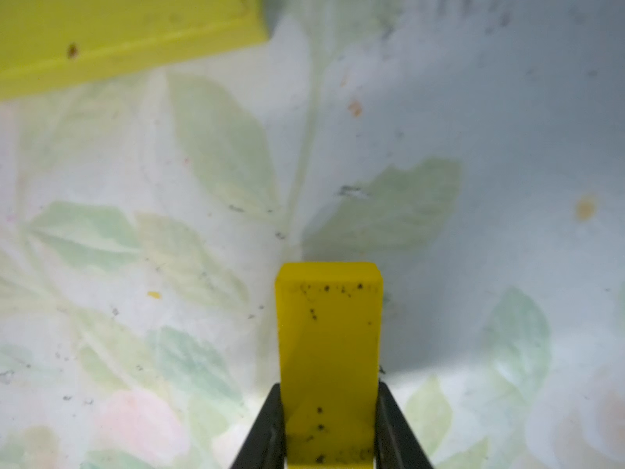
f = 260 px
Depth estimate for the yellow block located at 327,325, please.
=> 7.5 cm
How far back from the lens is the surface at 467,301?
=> 9.7 cm
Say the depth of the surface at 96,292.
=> 9.9 cm
